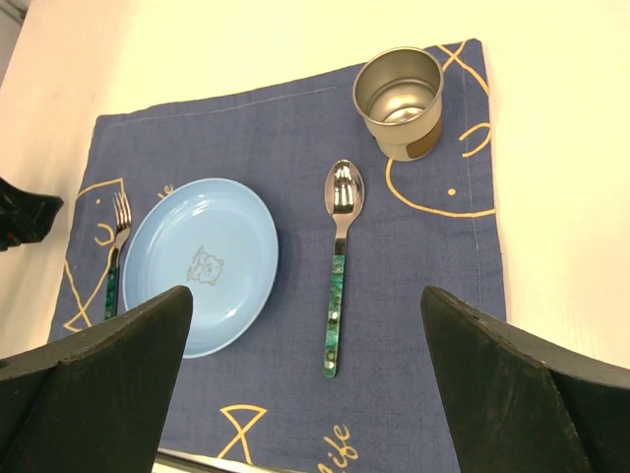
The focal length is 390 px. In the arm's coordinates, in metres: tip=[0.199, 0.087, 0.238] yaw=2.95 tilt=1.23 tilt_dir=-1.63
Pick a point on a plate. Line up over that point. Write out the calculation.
Plate: pixel (202, 267)
Where the gripper would land: (393, 338)
Error right in the picture ~ -0.211 m
Error up in the picture ~ 0.084 m
Picture right, in the arm's axes = (cos(yaw), sin(yaw)) = (cos(2.95), sin(2.95)) = (-0.982, 0.190)
Picture up, in the arm's axes = (-sin(yaw), cos(yaw)) = (-0.190, -0.982)
Move = error right * picture right + error up * picture up = -0.211 * (-0.982, 0.190) + 0.084 * (-0.190, -0.982) = (0.191, -0.123) m
Target = tip + move = (0.199, 0.087) + (0.191, -0.123) = (0.390, -0.036) m
Length of the move = sqrt(0.191**2 + (-0.123)**2) = 0.227 m
Lined up before moving (within 0.02 m)? 0.227 >= 0.02, so no
